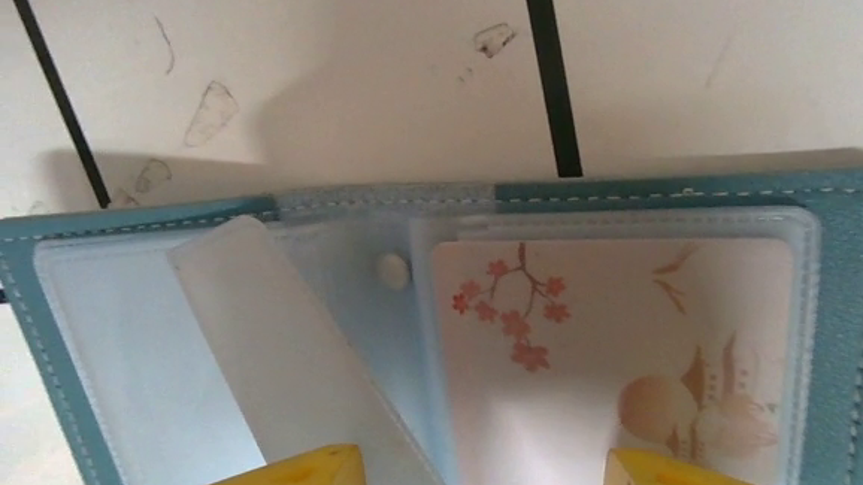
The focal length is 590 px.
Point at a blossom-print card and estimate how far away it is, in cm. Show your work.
Position in the image: (586, 346)
Opposite edges: (454, 433), (799, 408)
Size in pixels = sqrt((799 - 454)^2 + (433 - 408)^2) = 346 px
Physical size ≈ 5.6 cm
Depth = focal length * physical size / size in pixels = 590 * 5.6 / 346 = 9.5 cm
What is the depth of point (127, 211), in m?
0.115
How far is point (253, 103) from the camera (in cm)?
10.7
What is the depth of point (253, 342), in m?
0.096
